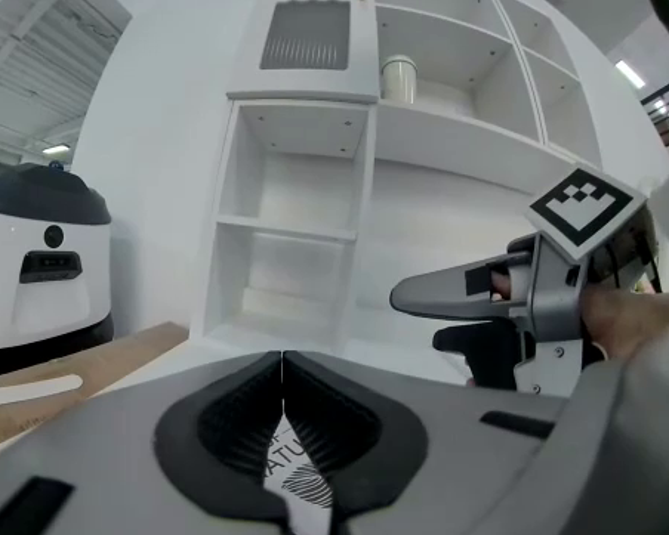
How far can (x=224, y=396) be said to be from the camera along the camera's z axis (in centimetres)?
6.5

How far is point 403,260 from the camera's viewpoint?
24.79 inches

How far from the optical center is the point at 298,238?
613 mm

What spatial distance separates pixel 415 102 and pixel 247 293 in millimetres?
641

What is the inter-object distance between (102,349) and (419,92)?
108.9 centimetres

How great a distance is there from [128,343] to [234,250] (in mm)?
351

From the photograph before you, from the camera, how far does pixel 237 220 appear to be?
35.9cm

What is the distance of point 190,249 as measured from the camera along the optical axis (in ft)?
2.04

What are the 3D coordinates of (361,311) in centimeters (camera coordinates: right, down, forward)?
(7.4, 11.6, 60.5)

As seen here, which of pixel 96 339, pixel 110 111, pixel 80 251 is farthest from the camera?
pixel 110 111

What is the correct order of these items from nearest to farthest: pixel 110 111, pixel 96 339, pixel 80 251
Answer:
pixel 80 251
pixel 96 339
pixel 110 111

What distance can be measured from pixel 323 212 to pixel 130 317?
0.82m

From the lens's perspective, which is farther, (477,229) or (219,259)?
(477,229)

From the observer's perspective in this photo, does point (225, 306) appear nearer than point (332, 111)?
No

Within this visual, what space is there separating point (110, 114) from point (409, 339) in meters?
1.54

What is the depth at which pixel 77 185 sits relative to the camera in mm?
291

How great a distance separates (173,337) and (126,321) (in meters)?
0.41

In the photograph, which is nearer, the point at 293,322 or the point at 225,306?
the point at 225,306

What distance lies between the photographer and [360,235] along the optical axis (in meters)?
0.37

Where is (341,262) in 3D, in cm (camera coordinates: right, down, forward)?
(1.9, -1.4, 62.0)

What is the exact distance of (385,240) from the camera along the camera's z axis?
624mm

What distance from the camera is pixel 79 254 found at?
323 mm

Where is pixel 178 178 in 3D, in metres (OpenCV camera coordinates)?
(-0.527, -0.308, 0.603)
